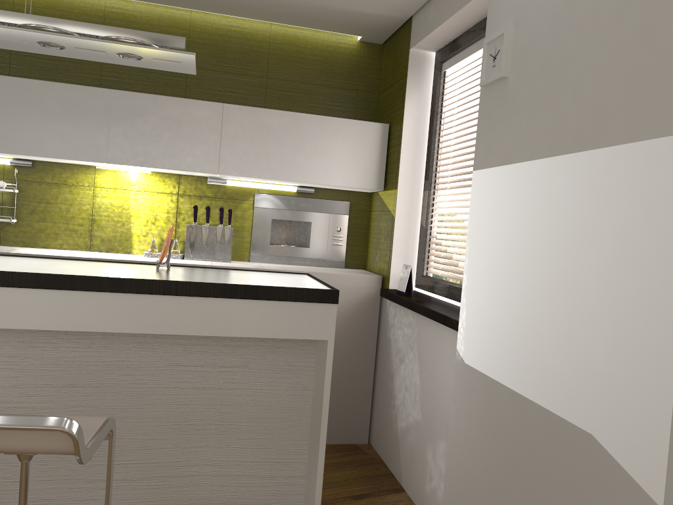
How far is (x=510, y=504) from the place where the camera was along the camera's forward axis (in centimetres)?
190

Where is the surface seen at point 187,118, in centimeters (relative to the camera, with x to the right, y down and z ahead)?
(-89, -81, 349)

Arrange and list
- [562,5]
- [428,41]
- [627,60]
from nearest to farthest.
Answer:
[627,60]
[562,5]
[428,41]

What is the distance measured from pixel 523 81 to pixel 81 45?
5.39 feet

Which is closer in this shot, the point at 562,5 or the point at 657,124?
the point at 657,124

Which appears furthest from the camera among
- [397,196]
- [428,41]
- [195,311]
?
[397,196]

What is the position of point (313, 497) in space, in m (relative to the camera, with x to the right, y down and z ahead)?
(-0.09, 0.97, 2.31)

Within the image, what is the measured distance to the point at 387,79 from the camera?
3938 mm

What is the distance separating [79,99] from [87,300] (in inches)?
70.4

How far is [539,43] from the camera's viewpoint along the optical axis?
1.93 metres

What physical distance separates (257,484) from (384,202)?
201 cm

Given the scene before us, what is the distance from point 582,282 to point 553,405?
1.25 ft

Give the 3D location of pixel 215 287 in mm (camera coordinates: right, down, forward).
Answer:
(-440, 128, 2127)

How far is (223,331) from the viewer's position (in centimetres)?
215

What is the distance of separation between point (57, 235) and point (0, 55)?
1.13m

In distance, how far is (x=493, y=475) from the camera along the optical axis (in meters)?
2.02

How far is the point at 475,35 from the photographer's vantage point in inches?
119

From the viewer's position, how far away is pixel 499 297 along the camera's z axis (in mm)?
2063

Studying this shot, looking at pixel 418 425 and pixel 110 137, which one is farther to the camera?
pixel 110 137

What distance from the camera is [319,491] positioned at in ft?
7.45

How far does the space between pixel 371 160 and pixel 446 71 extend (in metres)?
0.71

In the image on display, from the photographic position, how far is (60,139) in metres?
3.34
